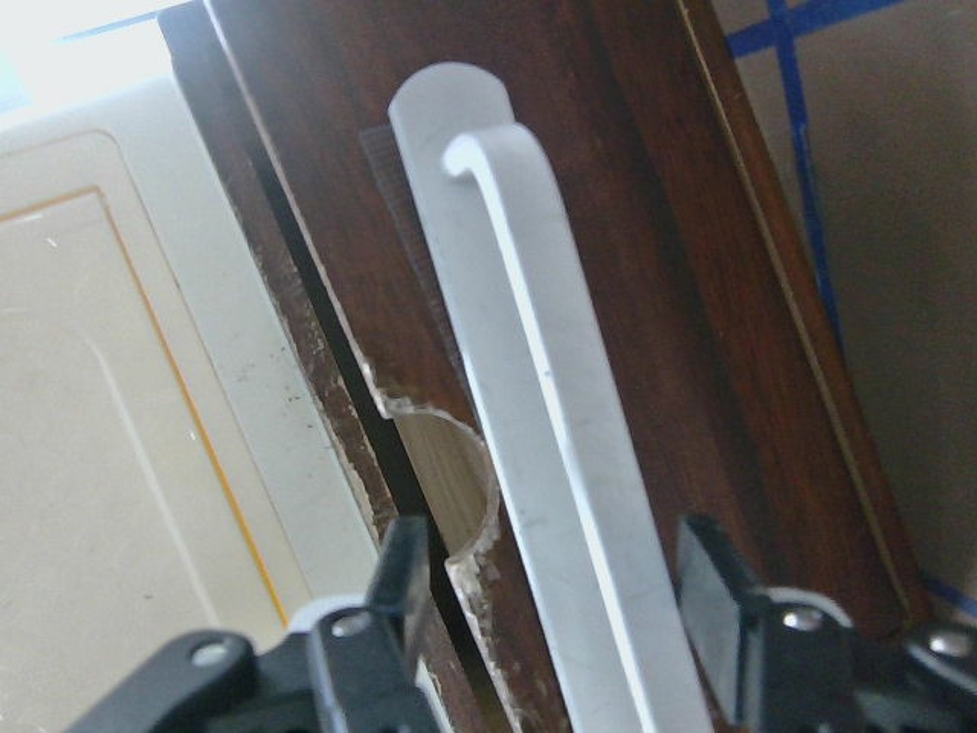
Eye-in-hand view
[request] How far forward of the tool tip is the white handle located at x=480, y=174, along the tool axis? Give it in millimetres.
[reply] 5 mm
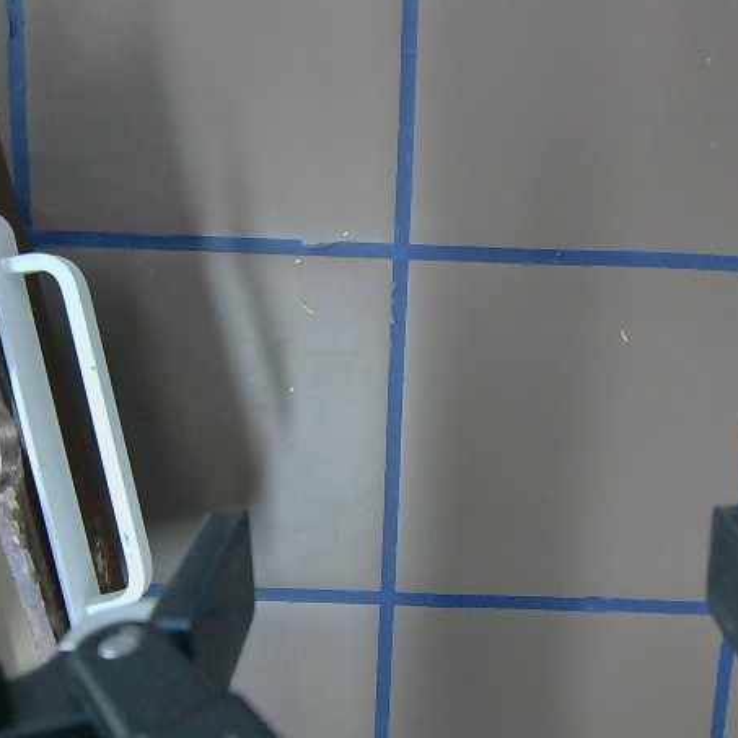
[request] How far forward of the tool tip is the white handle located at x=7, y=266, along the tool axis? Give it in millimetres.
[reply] 201 mm
